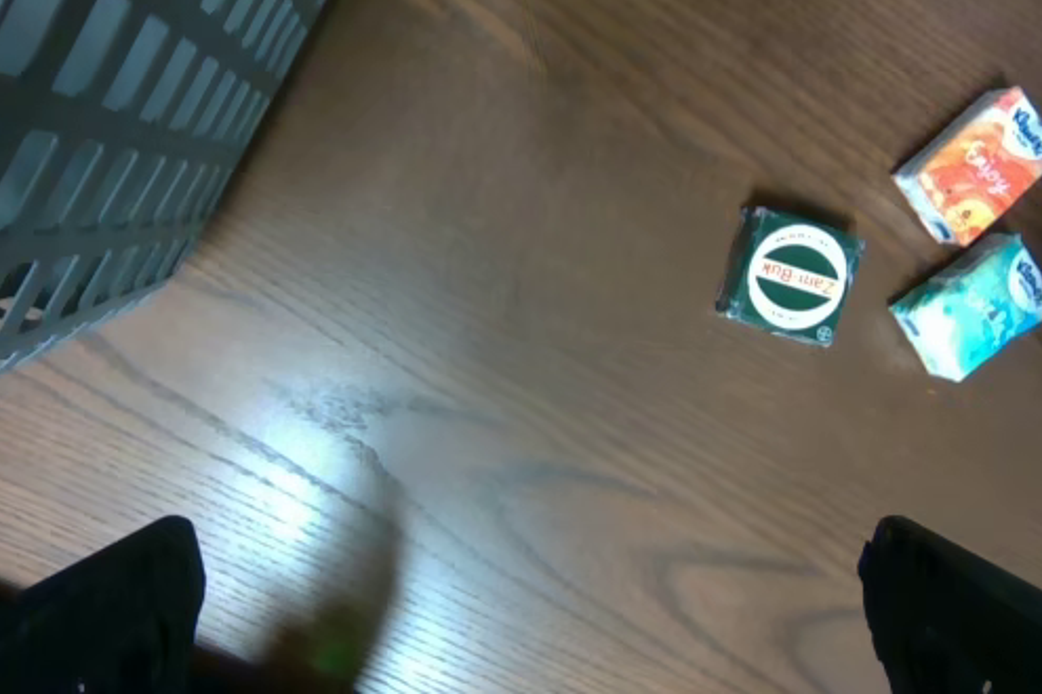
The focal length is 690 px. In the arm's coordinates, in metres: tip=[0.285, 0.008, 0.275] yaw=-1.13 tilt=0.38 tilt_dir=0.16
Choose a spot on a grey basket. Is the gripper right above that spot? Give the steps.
Grey basket: pixel (131, 34)
Where the gripper would land: (467, 330)
Offset right in the picture ~ -0.089 m
Offset up in the picture ~ 0.096 m
Picture right, in the arm's axes = (cos(yaw), sin(yaw)) = (cos(-1.13), sin(-1.13)) = (0.427, -0.904)
Picture up, in the arm's axes = (-sin(yaw), cos(yaw)) = (0.904, 0.427)
Move = offset right * picture right + offset up * picture up = -0.089 * (0.427, -0.904) + 0.096 * (0.904, 0.427) = (0.049, 0.121) m
Target = tip + move = (0.285, 0.008) + (0.049, 0.121) = (0.334, 0.129) m
Distance to move = sqrt(0.049**2 + 0.121**2) = 0.131 m
Lined up (within 0.02 m)? 0.131 >= 0.02, so no
